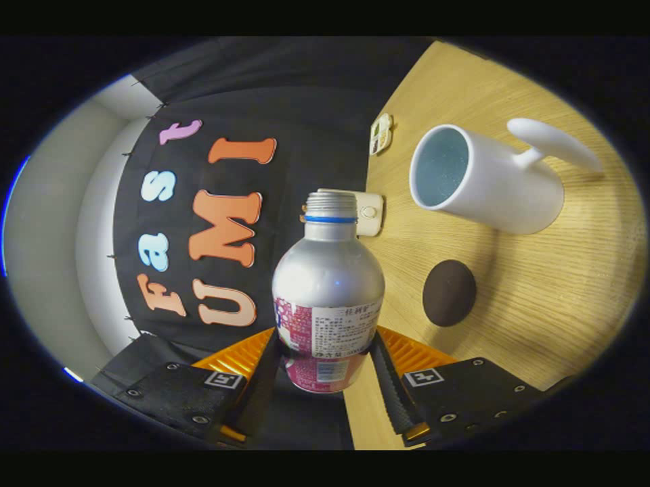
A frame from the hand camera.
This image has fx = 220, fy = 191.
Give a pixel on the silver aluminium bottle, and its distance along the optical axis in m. 327,280, 0.098 m
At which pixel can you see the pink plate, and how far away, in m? I don't see any pink plate in this image.
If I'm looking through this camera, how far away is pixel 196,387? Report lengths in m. 0.057 m
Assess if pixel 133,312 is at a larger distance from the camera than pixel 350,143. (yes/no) yes
